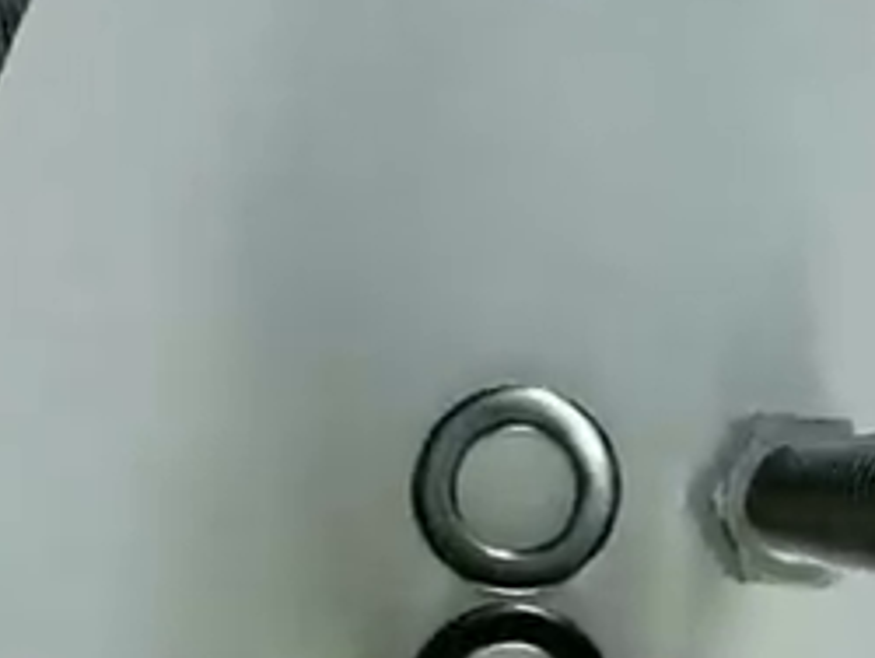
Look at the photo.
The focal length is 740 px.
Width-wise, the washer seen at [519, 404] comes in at 1.5 inches.
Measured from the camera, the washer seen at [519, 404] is 5.4 inches away.
